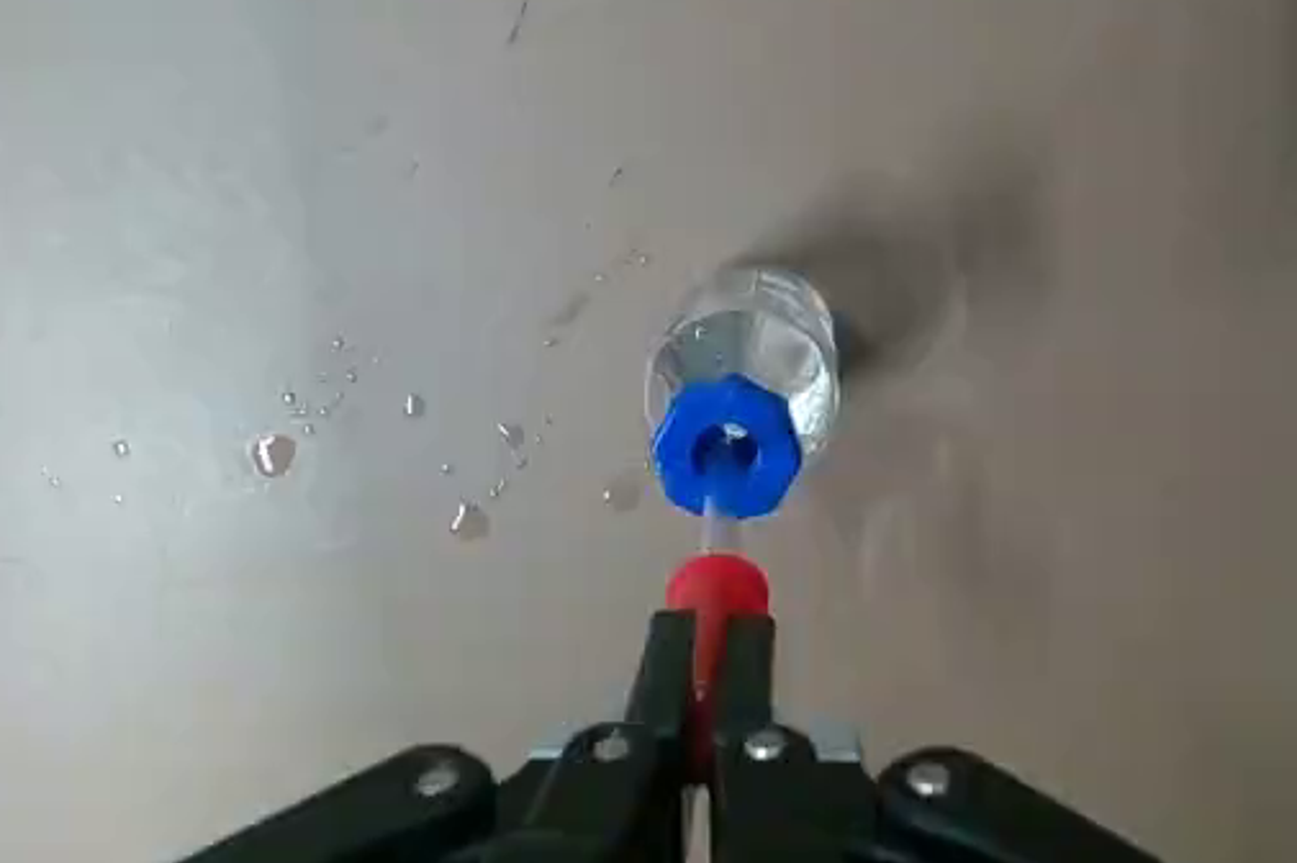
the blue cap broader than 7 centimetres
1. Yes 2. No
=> 2
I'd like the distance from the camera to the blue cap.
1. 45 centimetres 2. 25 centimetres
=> 2
